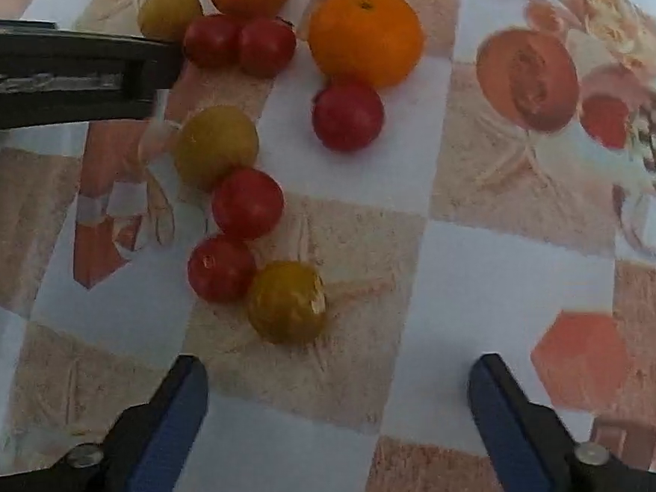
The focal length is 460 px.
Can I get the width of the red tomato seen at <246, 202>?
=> Best guess: 2.1 centimetres.
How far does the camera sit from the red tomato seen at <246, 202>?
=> Maybe 12.9 centimetres.
